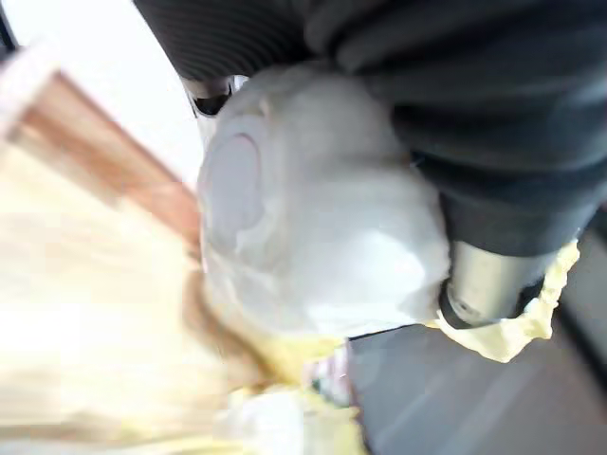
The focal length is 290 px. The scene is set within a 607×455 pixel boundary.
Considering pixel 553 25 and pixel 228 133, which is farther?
pixel 228 133

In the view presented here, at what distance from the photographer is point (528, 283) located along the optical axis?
7.3 centimetres

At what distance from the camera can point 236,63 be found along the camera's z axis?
8.7cm

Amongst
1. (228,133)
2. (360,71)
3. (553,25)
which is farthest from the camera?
(228,133)

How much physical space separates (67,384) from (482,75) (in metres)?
0.224

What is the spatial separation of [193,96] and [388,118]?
0.085 meters

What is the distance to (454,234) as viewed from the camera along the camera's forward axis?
72 mm

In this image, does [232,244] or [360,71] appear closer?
[360,71]

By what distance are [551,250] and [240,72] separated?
98 mm

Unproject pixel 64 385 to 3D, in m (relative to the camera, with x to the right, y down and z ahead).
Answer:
(-0.135, 0.082, 0.157)

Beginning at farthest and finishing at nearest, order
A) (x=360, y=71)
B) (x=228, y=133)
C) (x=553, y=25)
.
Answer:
(x=228, y=133), (x=360, y=71), (x=553, y=25)

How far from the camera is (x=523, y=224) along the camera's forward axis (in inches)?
2.38

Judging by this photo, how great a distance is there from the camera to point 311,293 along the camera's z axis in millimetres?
76

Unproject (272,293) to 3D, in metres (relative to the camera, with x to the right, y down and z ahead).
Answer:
(-0.011, 0.016, 0.083)

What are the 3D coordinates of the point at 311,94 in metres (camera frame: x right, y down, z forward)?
(0.000, -0.035, 0.070)

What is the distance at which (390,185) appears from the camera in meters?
0.068

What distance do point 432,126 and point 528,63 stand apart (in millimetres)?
17

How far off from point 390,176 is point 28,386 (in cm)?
19.8

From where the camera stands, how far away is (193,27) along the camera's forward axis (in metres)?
0.075

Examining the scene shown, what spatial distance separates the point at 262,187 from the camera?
3.07 inches

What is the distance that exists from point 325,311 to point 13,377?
16.9 cm

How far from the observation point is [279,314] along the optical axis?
85 millimetres
